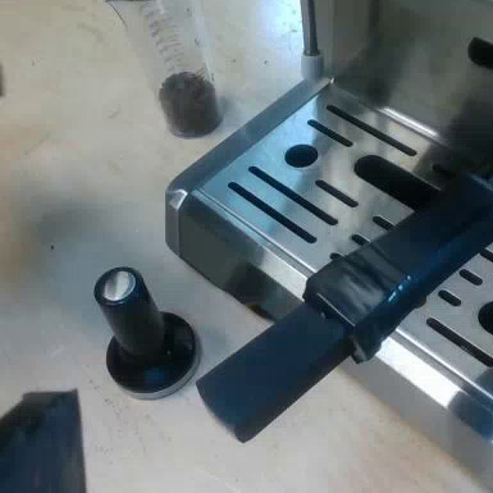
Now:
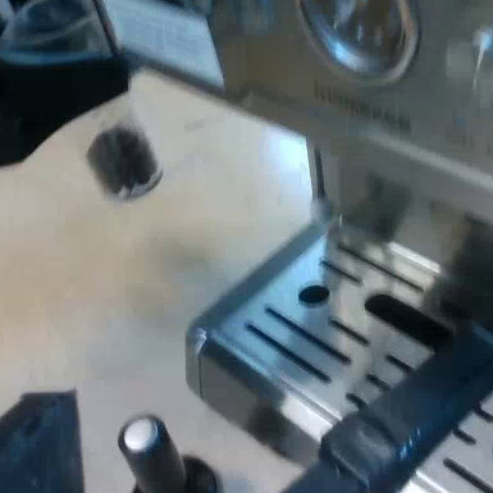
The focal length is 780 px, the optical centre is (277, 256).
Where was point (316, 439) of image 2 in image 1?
[298, 298]
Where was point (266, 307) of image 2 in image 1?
[251, 166]
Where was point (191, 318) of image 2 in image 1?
[171, 177]
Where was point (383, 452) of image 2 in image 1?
[371, 296]
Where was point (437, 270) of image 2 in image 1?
[431, 136]
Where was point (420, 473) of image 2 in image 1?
[402, 330]
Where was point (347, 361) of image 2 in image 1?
[334, 223]
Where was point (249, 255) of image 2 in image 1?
[234, 117]
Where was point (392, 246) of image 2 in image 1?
[385, 111]
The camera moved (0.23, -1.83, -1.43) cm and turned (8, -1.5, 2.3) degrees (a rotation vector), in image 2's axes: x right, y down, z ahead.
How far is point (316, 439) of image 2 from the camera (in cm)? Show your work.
Same point in image 1: (298, 298)
Lens distortion: small
Corrected for the turn = (298, 298) rotated by (-8, 1.5, -2.3) degrees = (323, 408)
Shift in y = 408 - 439 = -31 px
Pixels from centre = 408 - 256 = 152 px
Depth = (focal length * move down - pixels from centre * move ahead) / shift = (780 * (-1.83) - 152 * (-1.43)) / (-31) = (-1427.4 - (-217.36)) / (-31) = -1210.04 / (-31) = 39.0 cm
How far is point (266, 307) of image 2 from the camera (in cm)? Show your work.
Same point in image 1: (251, 166)
Lens distortion: small
Corrected for the turn = (251, 166) rotated by (-8, 1.5, -2.3) degrees = (270, 276)
Shift in y = 276 - 307 = -31 px
Pixels from centre = 276 - 256 = 20 px
Depth = (focal length * move down - pixels from centre * move ahead) / shift = (780 * (-1.83) - 20 * (-1.43)) / (-31) = (-1427.4 - (-28.6)) / (-31) = -1398.8 / (-31) = 45.1 cm
